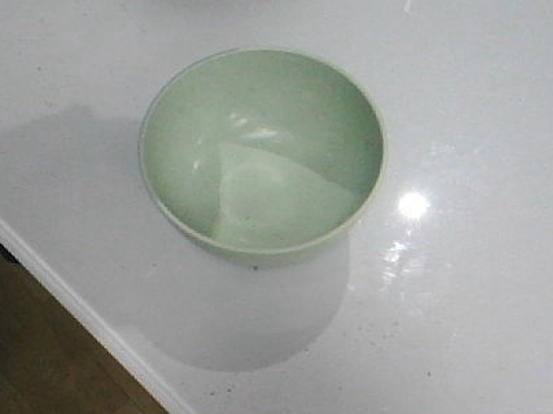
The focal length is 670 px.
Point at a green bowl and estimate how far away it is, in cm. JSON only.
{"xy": [262, 141], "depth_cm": 43.3}
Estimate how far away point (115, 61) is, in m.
0.464
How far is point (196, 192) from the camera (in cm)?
40.8
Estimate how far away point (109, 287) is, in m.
0.397
